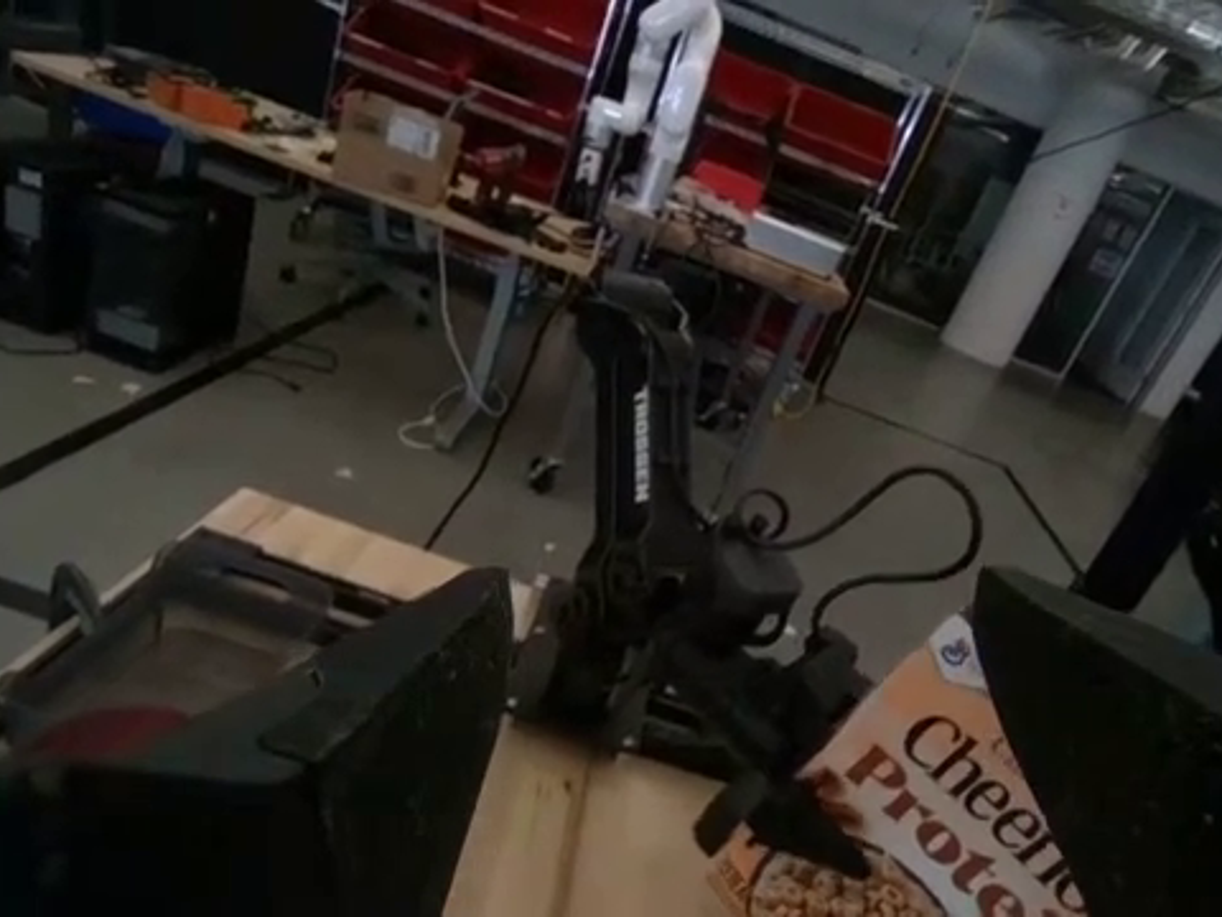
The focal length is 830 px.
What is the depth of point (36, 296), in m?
2.662
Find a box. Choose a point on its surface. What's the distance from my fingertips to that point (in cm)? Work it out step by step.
Where the fingertips would meet: pixel (761, 610), depth ≈ 11.0 cm
Box: pixel (400, 141), depth ≈ 256.8 cm
Forward = object depth - fingertip depth = 256.8 - 11.0 = 245.8 cm
Right of the fingertips ≈ -90.1 cm
Down from the fingertips ≈ -103.6 cm
Total distance = √(forward² + right² + down²) = √(245.8² + (-90.1)² + (-103.6)²) = 281.5 cm
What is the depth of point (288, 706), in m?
0.067
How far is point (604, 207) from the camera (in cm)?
259.6
